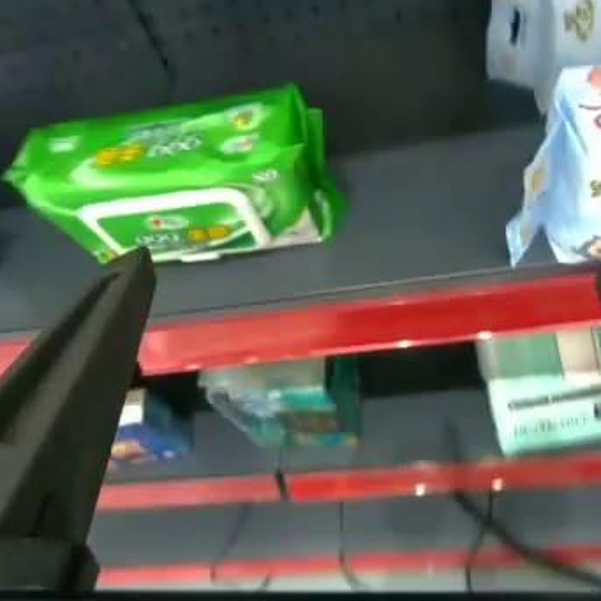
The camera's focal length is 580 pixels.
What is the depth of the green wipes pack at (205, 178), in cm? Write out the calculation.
Real size ≈ 18.9 cm
Edges: (36, 208), (322, 159)
Size in pixels = sqrt((322 - 36)^2 + (208 - 159)^2) = 290 px
Distance = focal length * real size / size in pixels = 580 * 18.9 / 290 = 37.8 cm
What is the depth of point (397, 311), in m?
0.39
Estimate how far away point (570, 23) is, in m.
0.38
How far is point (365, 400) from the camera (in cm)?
75.9
